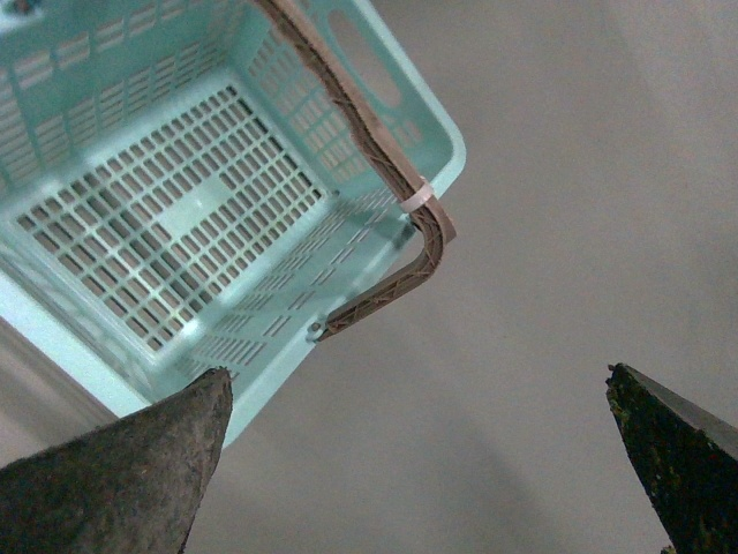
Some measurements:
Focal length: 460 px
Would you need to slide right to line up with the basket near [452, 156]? yes
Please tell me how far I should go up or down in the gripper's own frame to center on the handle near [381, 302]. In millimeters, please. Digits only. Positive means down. 92
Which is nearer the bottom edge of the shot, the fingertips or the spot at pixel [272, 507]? the spot at pixel [272, 507]
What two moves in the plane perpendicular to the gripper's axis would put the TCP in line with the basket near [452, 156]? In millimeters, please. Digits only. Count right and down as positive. 70, 47
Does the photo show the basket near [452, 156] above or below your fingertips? above
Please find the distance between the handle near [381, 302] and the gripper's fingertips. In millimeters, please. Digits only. 195
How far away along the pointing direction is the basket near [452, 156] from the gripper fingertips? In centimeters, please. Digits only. 35.8
